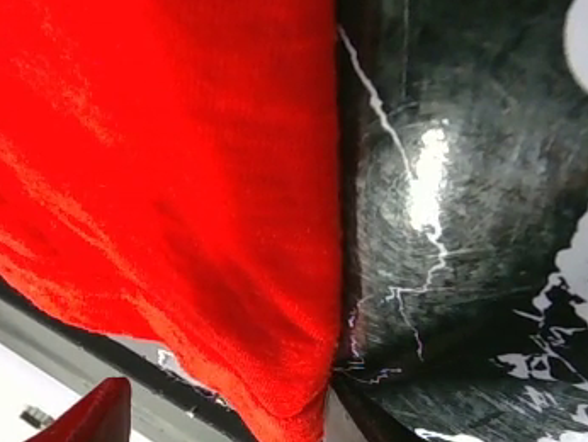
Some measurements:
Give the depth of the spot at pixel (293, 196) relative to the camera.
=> 9.1 cm
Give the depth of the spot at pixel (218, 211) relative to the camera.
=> 9.9 cm
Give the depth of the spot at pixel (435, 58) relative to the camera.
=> 6.7 cm
